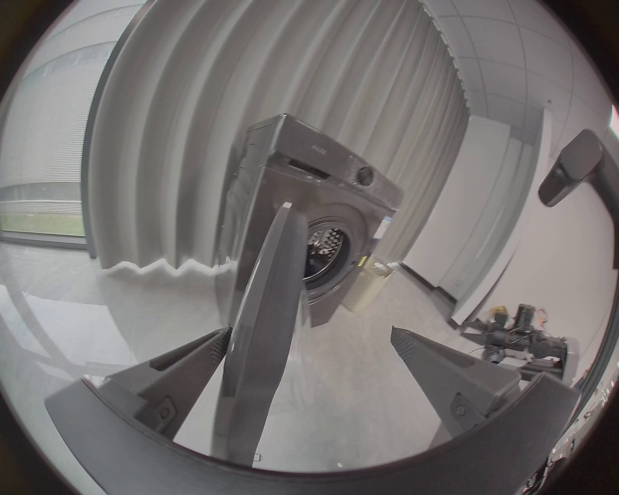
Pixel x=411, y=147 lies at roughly 127.9 cm from the camera.
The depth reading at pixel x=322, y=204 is 46.9 cm.
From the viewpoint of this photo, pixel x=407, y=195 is 166.1 cm away.
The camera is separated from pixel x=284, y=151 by 32.4 cm.
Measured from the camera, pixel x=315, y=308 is 77.7 cm away.
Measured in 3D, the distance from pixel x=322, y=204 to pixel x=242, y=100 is 62.6 cm.
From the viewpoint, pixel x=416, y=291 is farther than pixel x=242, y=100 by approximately 144.1 cm.
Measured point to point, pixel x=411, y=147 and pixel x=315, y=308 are 162.3 cm apart.
